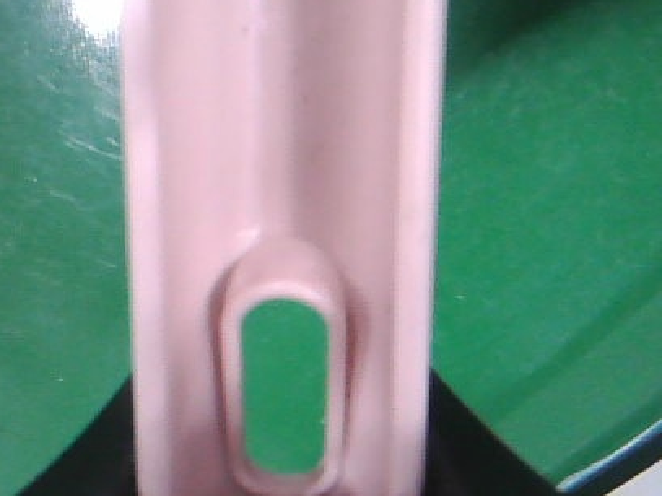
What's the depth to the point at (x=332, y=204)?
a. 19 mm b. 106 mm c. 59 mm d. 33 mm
b
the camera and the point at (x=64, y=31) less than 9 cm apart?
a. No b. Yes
a
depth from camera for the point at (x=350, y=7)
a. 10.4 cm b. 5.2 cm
a
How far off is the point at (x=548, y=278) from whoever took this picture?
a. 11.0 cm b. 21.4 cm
b
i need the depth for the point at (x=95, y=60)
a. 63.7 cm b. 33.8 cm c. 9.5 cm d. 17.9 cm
d
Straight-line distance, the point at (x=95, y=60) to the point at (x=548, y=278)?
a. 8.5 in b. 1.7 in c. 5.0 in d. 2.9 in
c
